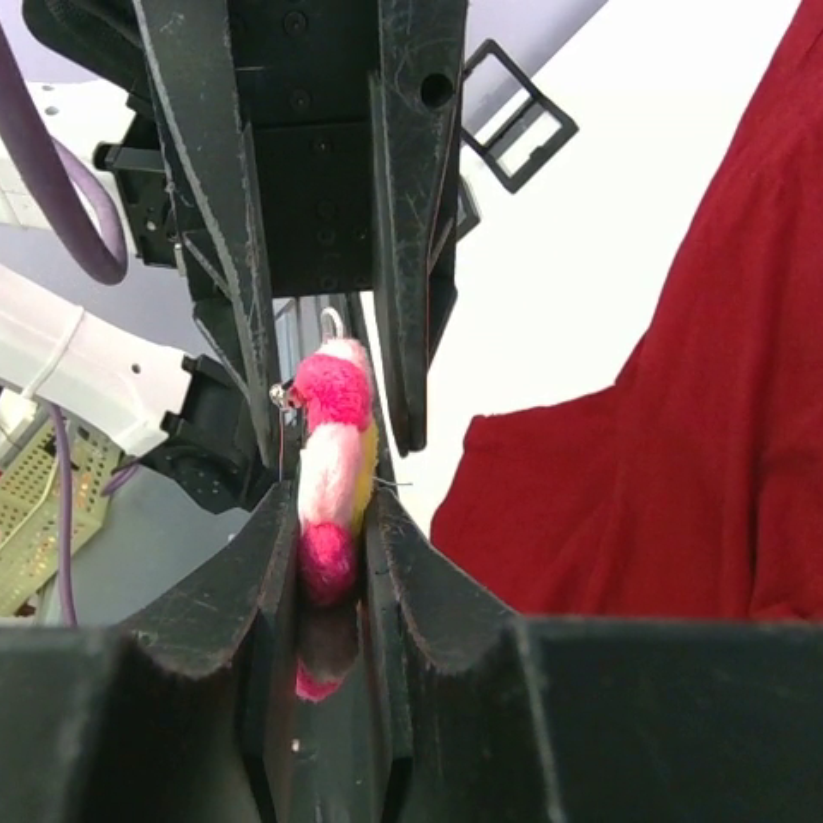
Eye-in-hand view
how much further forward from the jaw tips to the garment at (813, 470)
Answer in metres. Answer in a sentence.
Measured along the approach axis, the fingertips are short of the garment at (813, 470) by 0.095 metres.
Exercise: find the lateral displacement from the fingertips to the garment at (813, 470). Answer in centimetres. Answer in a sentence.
To be in line with the garment at (813, 470), the fingertips should slide 19.7 centimetres right.
